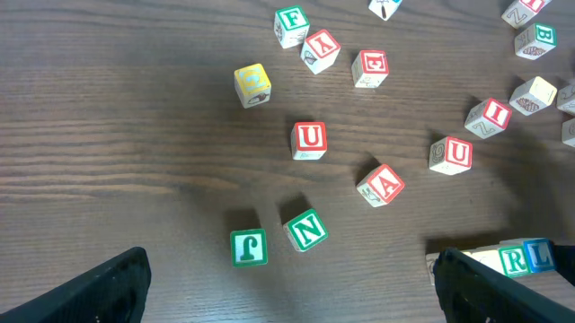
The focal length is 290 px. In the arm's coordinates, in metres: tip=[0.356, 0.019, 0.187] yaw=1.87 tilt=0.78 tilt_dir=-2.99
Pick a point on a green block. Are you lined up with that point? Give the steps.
Green block: pixel (248, 240)
Going straight down, the gripper lands at: (259, 259)
Error right in the picture ≈ -0.010 m
Error up in the picture ≈ 0.016 m
Picture right, in the arm's axes = (cos(yaw), sin(yaw)) = (cos(1.87), sin(1.87)) = (-0.295, 0.956)
Picture up, in the arm's axes = (-sin(yaw), cos(yaw)) = (-0.956, -0.295)
Move = error right × picture right + error up × picture up = -0.010 × (-0.295, 0.956) + 0.016 × (-0.956, -0.295) = (-0.012, -0.014) m
Target = tip + move = (0.356, 0.019) + (-0.012, -0.014) = (0.344, 0.005) m
Distance to move = √((-0.012)² + (-0.014)²) = 0.018 m
Lined up (within 0.02 m)? 0.018 < 0.02, so yes
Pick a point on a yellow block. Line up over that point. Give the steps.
Yellow block: pixel (250, 75)
Going straight down, the gripper lands at: (259, 259)
Error right in the picture ≈ -0.018 m
Error up in the picture ≈ 0.177 m
Picture right, in the arm's axes = (cos(yaw), sin(yaw)) = (cos(1.87), sin(1.87)) = (-0.295, 0.956)
Picture up, in the arm's axes = (-sin(yaw), cos(yaw)) = (-0.956, -0.295)
Move = error right × picture right + error up × picture up = -0.018 × (-0.295, 0.956) + 0.177 × (-0.956, -0.295) = (-0.164, -0.069) m
Target = tip + move = (0.356, 0.019) + (-0.164, -0.069) = (0.192, -0.050) m
Distance to move = √((-0.164)² + (-0.069)²) = 0.178 m
Lined up before the move (within 0.02 m)? 0.178 ≥ 0.02, so no
